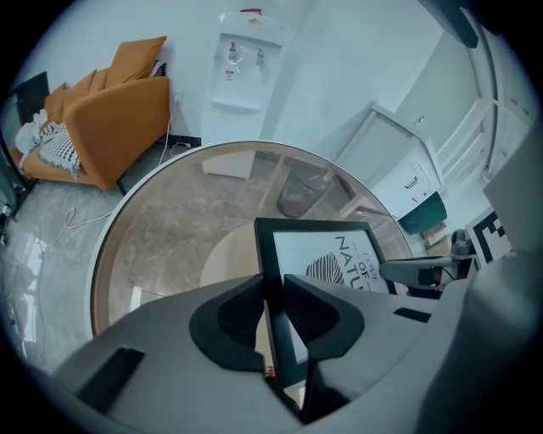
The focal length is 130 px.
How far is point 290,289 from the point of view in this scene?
91mm

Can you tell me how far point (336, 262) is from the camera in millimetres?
129

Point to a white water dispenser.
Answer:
(245, 59)

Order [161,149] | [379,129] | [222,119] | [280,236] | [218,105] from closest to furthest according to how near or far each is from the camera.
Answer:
[280,236], [218,105], [222,119], [379,129], [161,149]

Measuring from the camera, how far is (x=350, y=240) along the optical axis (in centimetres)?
14.6

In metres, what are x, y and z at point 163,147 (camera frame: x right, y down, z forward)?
(-0.856, -0.514, 0.765)

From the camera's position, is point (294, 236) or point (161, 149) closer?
point (294, 236)

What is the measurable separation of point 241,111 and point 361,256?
2.186 ft

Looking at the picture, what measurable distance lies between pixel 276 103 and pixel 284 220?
0.91 metres

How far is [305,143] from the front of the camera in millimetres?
945

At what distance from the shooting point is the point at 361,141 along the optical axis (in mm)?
811

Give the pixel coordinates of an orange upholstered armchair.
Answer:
(119,109)

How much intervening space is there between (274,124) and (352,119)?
61.0cm

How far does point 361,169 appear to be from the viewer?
2.699 ft

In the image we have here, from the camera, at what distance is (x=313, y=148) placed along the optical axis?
0.98 meters

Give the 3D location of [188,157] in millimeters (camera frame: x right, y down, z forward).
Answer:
(-132, -89, 173)

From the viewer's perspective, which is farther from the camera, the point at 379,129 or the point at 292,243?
the point at 379,129

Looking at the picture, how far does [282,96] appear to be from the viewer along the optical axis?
650 millimetres

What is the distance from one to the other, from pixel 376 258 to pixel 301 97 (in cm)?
96.5
